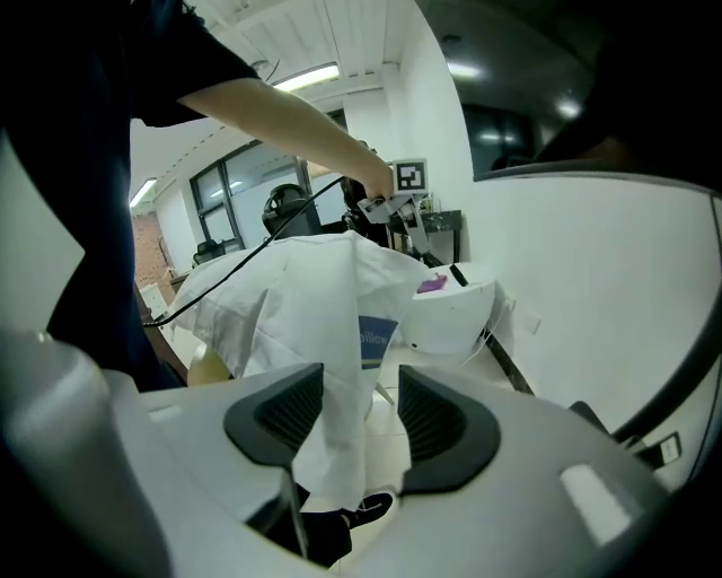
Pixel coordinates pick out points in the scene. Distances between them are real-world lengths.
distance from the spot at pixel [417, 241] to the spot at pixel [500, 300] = 87 centimetres.
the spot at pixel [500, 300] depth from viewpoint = 84 centimetres.
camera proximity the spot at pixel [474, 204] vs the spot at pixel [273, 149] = The spot at pixel [474, 204].
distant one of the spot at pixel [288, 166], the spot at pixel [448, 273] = The spot at pixel [288, 166].
